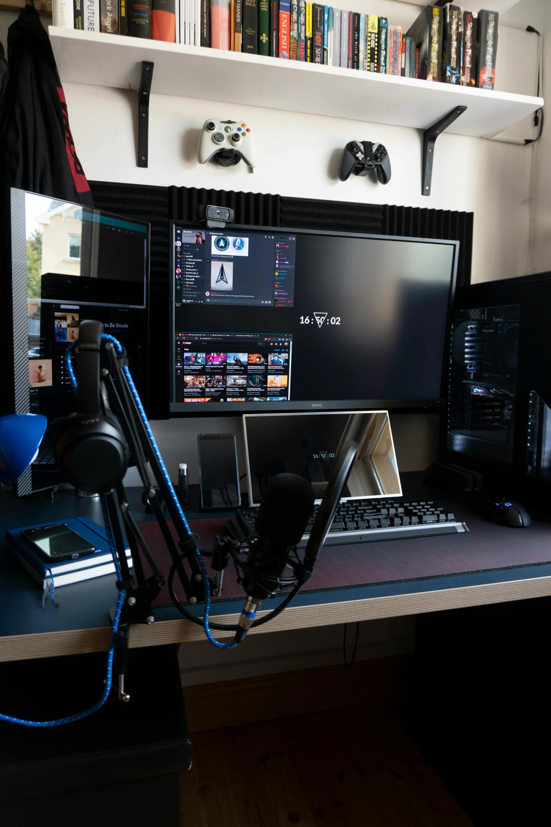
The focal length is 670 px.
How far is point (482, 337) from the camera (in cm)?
160.4
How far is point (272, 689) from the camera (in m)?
1.79
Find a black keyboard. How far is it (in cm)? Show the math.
Position in the image: (368, 521)
Edge pixels: (228, 526), (462, 523)
Size in the image = sqrt((462 - 228)**2 + (526 - 523)**2) = 234 px
Physical size ~ 44.4 cm
Distance from the camera = focal length * physical size / size in the image = 670 * 44.4 / 234 = 127.1 cm
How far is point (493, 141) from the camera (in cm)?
185.2
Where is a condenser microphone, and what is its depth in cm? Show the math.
Position in the image: (273, 540)
Edge pixels: (239, 639), (296, 475)
Size in the image = sqrt((296 - 239)**2 + (639 - 475)**2) = 174 px
Physical size ~ 20.7 cm
Distance from the camera = focal length * physical size / size in the image = 670 * 20.7 / 174 = 79.7 cm
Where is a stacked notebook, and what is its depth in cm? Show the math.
Position in the image: (65, 566)
Edge pixels: (14, 556), (130, 555)
Size in the image = sqrt((130 - 14)**2 + (556 - 555)**2) = 116 px
Physical size ~ 18.0 cm
Distance from the camera = focal length * physical size / size in the image = 670 * 18.0 / 116 = 104.0 cm
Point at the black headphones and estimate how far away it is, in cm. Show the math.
Position in the image: (90, 425)
Edge pixels: (87, 319), (93, 493)
Size in the image = sqrt((93 - 87)**2 + (493 - 319)**2) = 174 px
Physical size ~ 19.9 cm
Distance from the camera = focal length * physical size / size in the image = 670 * 19.9 / 174 = 76.6 cm
